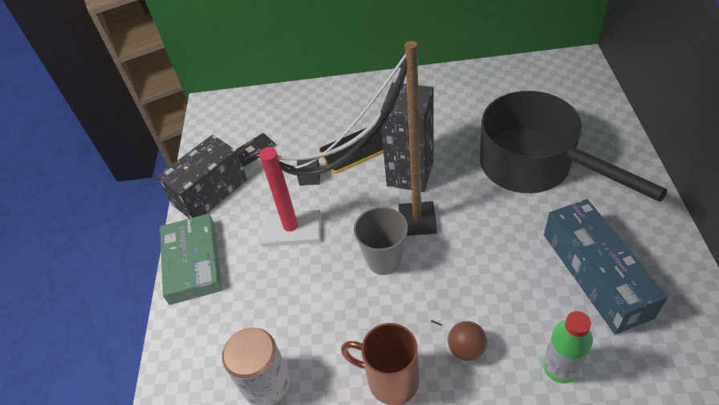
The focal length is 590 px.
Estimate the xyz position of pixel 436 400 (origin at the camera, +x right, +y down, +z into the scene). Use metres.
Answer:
(0.109, 0.280, 0.834)

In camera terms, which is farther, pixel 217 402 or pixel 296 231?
pixel 296 231

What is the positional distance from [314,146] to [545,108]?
44.8 cm

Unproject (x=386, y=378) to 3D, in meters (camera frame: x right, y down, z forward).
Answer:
(0.035, 0.229, 0.764)

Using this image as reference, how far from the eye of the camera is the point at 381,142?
1.157 m

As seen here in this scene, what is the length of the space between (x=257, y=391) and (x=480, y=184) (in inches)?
21.15

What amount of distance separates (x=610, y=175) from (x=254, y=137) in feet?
2.231

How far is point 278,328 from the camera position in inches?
36.64

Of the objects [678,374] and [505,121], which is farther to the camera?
[505,121]

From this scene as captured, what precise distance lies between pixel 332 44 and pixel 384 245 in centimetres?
48.7

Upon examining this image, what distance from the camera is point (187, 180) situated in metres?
1.038

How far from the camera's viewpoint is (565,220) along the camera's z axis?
92.9cm

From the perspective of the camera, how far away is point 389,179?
42.38 inches

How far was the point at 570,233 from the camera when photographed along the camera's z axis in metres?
0.913

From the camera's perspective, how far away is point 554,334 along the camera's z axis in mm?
776

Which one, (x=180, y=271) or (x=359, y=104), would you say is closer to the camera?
(x=180, y=271)

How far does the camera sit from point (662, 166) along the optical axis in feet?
3.479
